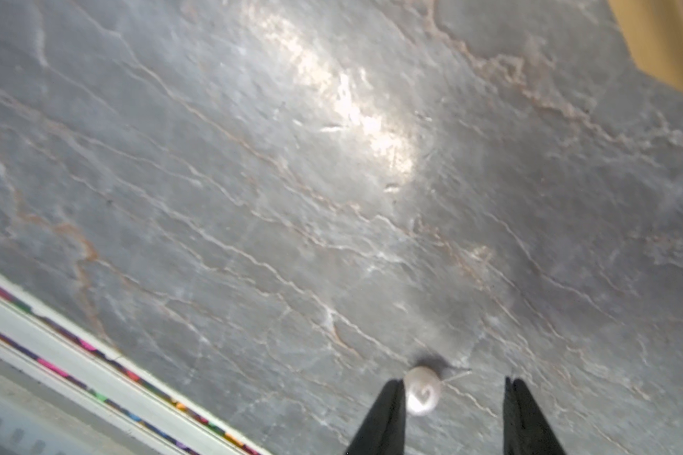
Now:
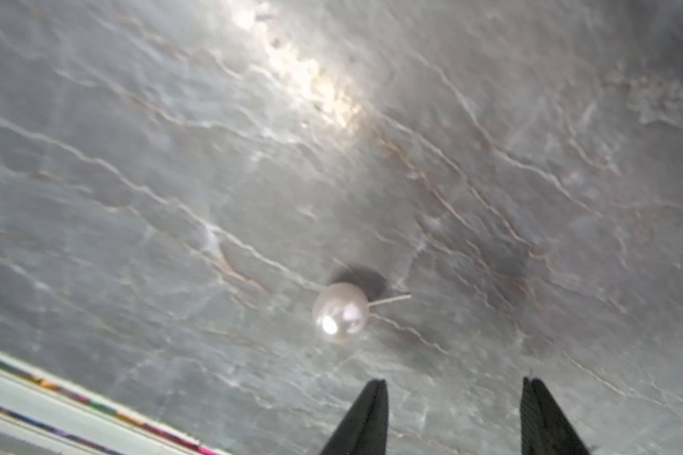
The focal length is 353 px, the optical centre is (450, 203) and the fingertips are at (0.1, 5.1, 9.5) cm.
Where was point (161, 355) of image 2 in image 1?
[274, 396]
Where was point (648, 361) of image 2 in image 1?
[670, 441]
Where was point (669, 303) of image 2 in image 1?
out of view
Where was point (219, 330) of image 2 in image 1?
[321, 382]
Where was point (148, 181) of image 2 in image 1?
[294, 279]
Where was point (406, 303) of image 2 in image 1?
[467, 376]
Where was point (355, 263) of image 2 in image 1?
[431, 343]
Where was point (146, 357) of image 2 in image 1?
[263, 396]
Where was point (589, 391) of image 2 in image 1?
out of view
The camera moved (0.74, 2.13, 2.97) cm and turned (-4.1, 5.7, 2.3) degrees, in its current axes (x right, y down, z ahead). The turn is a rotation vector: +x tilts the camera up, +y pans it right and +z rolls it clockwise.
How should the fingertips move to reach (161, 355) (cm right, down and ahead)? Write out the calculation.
Match in image 1: (274, 396)
Lens distortion: small
With the camera's turn undone = (274, 396) rotated by (4.1, -5.7, -2.3) degrees = (243, 381)
Shift in x = 243 - 161 = 82 px
Pixels from centre = 243 - 450 = -207 px
Depth = (focal length × move right - pixels from centre × move ahead) / shift = (353 × 0.74 - (-207) × 2.97) / 82 = (261.22 - (-614.79)) / 82 = 876.01 / 82 = 10.7 cm
Right of the camera ≈ -8.8 cm
Down from the camera ≈ 4.3 cm
From the fingertips = (right, down, depth) - fingertips = (-8.8, 4.3, 10.7) - (0.1, 5.1, 9.5) = (-8.9, -0.8, 1.2) cm
Between the fingers? no
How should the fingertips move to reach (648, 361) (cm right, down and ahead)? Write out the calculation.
Match in image 1: (670, 441)
Lens distortion: small, but non-square pixels can throw off triangulation
Estimated depth ≈ 10.7 cm
Right of the camera ≈ 6.0 cm
Down from the camera ≈ 4.5 cm
From the fingertips = (right, down, depth) - fingertips = (6.0, 4.5, 10.7) - (0.1, 5.1, 9.5) = (5.9, -0.6, 1.2) cm
Between the fingers? no
